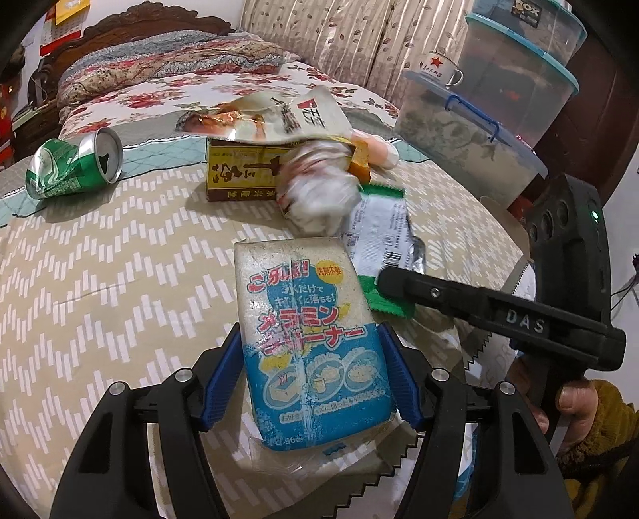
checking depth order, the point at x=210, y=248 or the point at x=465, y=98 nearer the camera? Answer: Should be the point at x=210, y=248.
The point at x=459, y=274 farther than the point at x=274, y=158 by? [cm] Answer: By about 5.2 centimetres.
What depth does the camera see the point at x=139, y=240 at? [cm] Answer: It's about 13.9 centimetres away.
